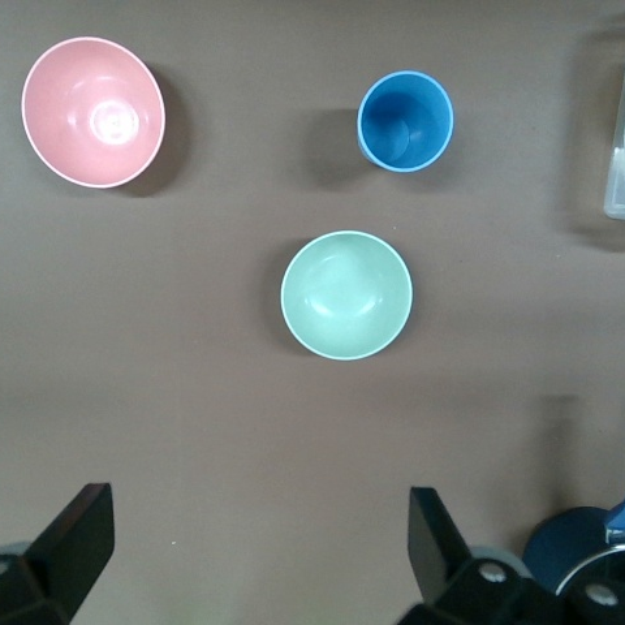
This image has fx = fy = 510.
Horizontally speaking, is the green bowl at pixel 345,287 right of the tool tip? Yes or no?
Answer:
yes
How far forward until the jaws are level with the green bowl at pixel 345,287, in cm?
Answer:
41.1 centimeters
